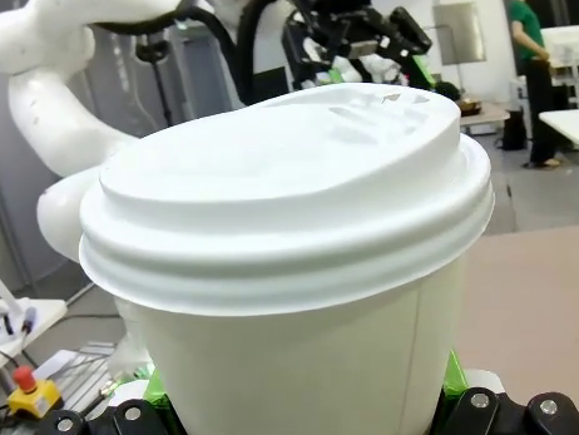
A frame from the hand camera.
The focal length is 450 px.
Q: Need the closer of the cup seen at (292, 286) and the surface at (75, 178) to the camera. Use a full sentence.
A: The nearer to the camera, of the cup seen at (292, 286) and the surface at (75, 178), is the cup seen at (292, 286).
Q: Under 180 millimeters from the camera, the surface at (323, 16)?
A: No
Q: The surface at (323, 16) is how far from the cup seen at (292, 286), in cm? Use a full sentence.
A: The distance separating the cup seen at (292, 286) and the surface at (323, 16) is roughly 41.5 centimeters.
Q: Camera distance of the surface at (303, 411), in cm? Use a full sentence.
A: In this image, the depth of the surface at (303, 411) is roughly 7.9 centimeters.
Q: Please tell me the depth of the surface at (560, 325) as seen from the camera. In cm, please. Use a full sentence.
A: Relative to the camera, the surface at (560, 325) sits at a depth of 44.9 centimeters.
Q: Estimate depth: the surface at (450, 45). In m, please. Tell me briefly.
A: The surface at (450, 45) is at a depth of 5.499 meters.
